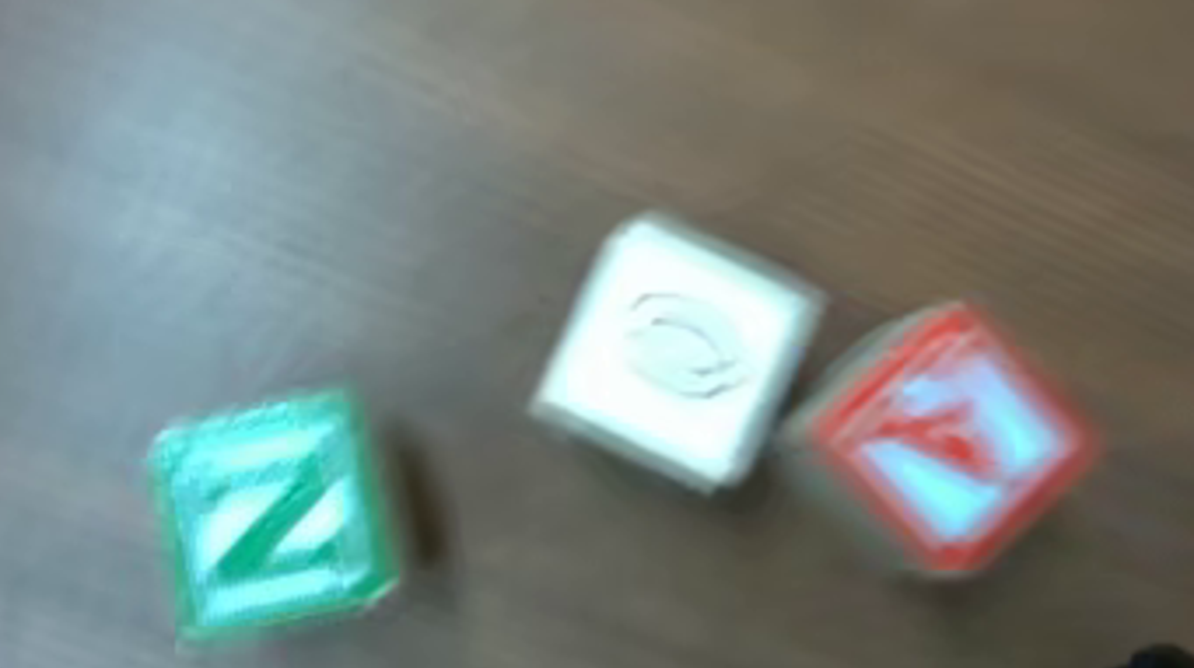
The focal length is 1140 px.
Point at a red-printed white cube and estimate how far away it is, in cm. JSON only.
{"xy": [943, 445], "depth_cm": 16.1}
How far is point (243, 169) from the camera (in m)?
0.196
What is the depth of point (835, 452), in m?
0.161
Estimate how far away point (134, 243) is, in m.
0.194
